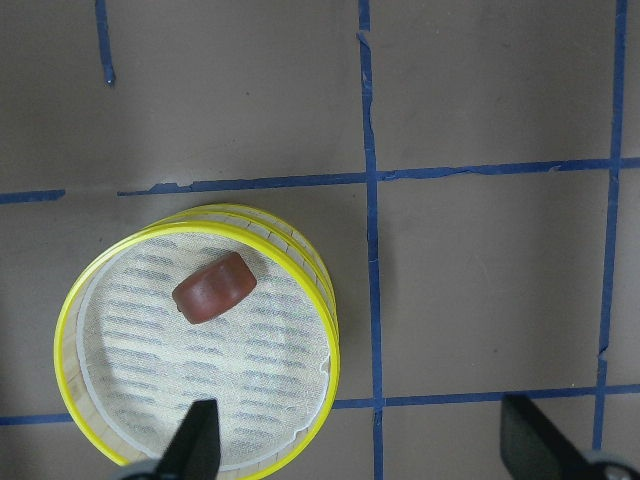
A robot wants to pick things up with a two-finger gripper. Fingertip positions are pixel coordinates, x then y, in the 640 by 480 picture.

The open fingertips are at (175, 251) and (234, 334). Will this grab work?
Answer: Yes

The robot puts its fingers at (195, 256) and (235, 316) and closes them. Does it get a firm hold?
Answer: Yes

